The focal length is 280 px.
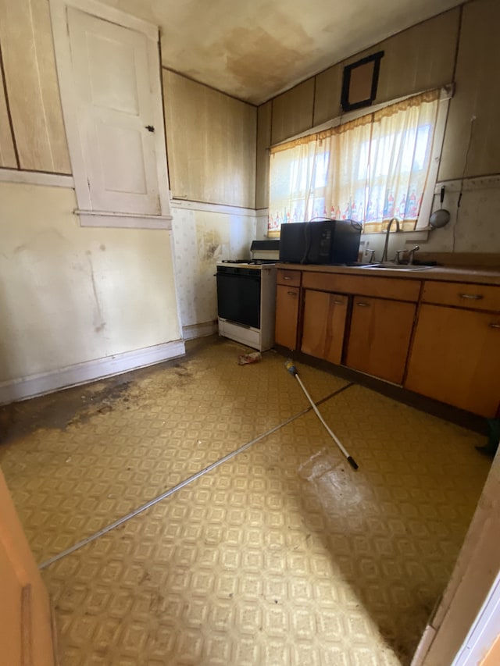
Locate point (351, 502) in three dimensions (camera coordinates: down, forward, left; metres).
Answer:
(0.68, 1.13, -0.40)

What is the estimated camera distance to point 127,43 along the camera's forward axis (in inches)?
74.9

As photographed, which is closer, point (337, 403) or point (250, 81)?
point (337, 403)

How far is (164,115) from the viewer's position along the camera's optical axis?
97.9 inches

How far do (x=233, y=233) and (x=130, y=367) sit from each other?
1.84 m

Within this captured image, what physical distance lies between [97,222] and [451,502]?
8.32 feet

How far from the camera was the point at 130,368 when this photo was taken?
2318mm

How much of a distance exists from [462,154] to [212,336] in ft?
8.30

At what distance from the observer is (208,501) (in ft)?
3.71

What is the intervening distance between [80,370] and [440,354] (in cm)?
237

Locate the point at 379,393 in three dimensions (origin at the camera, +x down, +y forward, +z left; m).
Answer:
(0.42, 1.94, -0.89)

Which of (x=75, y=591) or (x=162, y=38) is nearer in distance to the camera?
(x=75, y=591)

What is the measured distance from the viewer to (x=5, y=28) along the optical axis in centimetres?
153

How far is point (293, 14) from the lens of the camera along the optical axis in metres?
1.87

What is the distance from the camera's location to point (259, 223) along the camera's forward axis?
11.0 ft

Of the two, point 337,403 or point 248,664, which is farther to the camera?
point 337,403

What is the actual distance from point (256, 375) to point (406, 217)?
168 centimetres

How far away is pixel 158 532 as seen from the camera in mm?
1009

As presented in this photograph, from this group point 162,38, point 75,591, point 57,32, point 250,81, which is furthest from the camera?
point 250,81

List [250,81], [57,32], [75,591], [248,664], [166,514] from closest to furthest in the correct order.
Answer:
[248,664] → [75,591] → [166,514] → [57,32] → [250,81]

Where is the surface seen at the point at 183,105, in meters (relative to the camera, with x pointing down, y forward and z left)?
(-2.09, 2.59, 0.60)

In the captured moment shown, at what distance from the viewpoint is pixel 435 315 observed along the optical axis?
1565 mm

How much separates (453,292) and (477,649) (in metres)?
1.41
